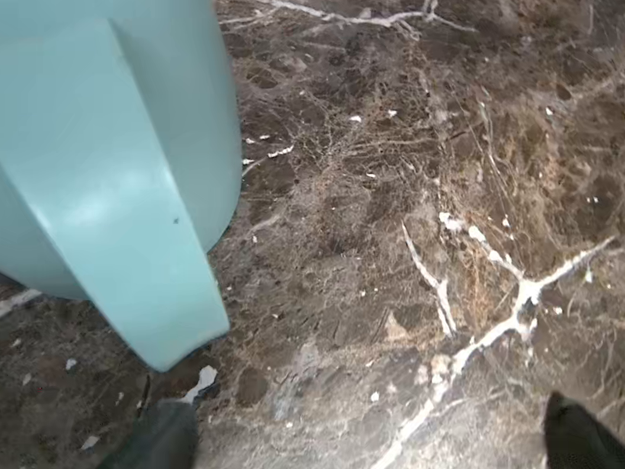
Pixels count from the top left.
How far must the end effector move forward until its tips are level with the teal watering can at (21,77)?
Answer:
About 1.7 centimetres along the axis.
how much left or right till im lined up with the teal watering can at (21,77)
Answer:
Just about 6.8 centimetres left.
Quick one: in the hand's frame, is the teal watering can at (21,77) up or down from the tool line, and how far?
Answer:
That's 7.1 centimetres up, gripper frame.
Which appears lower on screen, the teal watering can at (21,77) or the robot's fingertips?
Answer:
The robot's fingertips are lower in the image.
